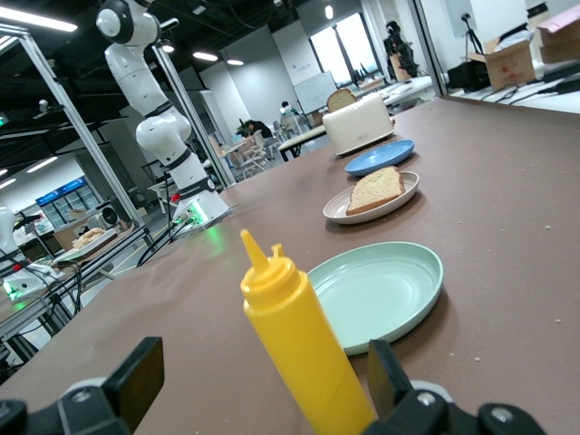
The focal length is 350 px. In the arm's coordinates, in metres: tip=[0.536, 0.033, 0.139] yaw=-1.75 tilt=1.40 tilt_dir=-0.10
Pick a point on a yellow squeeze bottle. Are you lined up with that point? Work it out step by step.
Yellow squeeze bottle: pixel (283, 308)
Where the gripper would land, going straight down: below the picture
Error right in the picture ~ 0.000 m
Error up in the picture ~ 0.048 m
Picture right, in the arm's axes = (cos(yaw), sin(yaw)) = (cos(-1.75), sin(-1.75)) = (-0.178, -0.984)
Picture up, in the arm's axes = (-sin(yaw), cos(yaw)) = (0.984, -0.178)
Move = error right * picture right + error up * picture up = 0.000 * (-0.178, -0.984) + 0.048 * (0.984, -0.178) = (0.047, -0.009) m
Target = tip + move = (0.536, 0.033) + (0.047, -0.009) = (0.583, 0.024) m
Length of the move = sqrt(0.047**2 + (-0.009)**2) = 0.048 m
Lined up (within 0.02 m)? 0.048 >= 0.02, so no
